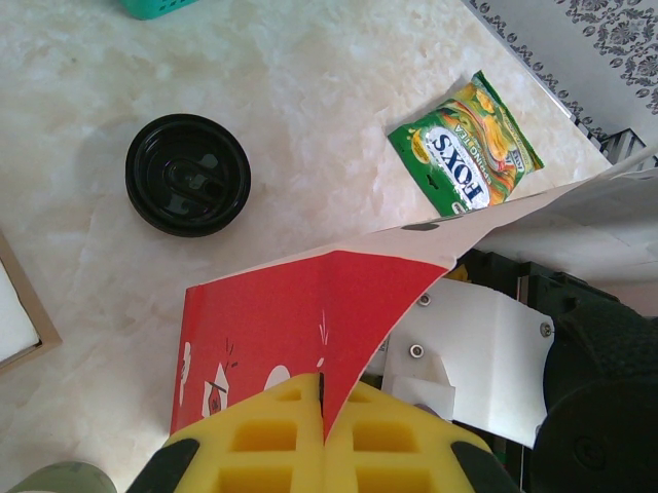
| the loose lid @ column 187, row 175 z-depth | 0.312 metres. |
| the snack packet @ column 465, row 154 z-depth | 0.419 metres. |
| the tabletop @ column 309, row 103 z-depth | 0.394 metres. |
